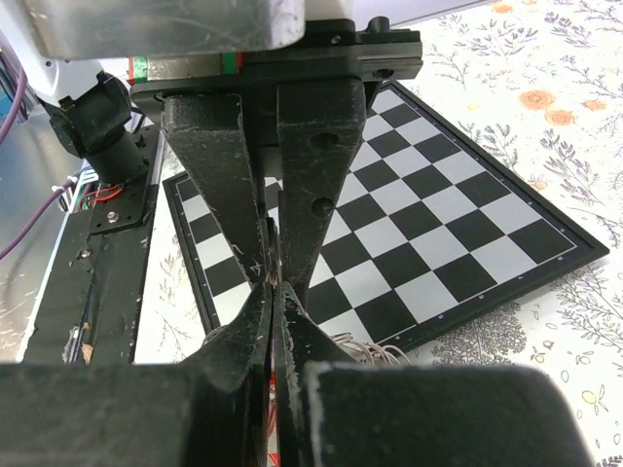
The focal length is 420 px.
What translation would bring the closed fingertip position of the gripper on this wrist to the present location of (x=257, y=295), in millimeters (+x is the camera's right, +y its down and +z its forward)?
(-3, -1, -23)

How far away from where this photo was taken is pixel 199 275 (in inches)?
15.68

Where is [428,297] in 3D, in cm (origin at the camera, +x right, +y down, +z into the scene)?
(9.2, 5.1, 34.3)

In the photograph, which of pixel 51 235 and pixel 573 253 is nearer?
pixel 573 253

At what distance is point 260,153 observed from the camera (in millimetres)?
135

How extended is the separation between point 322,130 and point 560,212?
0.332 metres

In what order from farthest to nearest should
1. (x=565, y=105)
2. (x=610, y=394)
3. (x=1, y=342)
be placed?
(x=565, y=105) → (x=1, y=342) → (x=610, y=394)

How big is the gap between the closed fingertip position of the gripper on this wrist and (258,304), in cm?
3.2

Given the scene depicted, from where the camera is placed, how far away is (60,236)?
0.497 metres

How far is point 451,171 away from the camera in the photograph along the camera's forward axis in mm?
423

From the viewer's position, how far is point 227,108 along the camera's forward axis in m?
0.109

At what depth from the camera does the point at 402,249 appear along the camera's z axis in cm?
37.6

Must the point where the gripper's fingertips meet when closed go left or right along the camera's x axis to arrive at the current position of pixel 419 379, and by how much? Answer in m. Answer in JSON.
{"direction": "right", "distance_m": 0.022}

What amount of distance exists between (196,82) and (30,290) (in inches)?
18.07

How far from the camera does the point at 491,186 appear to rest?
0.403 metres

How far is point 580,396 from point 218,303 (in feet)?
0.923

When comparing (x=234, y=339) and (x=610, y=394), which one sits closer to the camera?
(x=234, y=339)

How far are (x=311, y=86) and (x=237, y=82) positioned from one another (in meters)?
0.019

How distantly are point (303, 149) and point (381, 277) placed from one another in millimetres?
258

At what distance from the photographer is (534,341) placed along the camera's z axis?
0.328m

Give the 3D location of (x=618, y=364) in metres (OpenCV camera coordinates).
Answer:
(0.213, 0.091, 0.309)

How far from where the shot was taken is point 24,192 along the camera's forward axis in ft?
1.887

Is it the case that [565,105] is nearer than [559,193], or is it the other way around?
[559,193]

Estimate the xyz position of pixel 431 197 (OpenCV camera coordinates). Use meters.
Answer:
(0.111, -0.033, 0.406)

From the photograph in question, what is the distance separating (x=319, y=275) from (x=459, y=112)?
27.9cm

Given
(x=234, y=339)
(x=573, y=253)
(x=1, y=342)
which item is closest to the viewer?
(x=234, y=339)

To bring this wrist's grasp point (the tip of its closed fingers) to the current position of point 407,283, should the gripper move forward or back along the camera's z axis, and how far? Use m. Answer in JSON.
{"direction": "forward", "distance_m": 0.205}
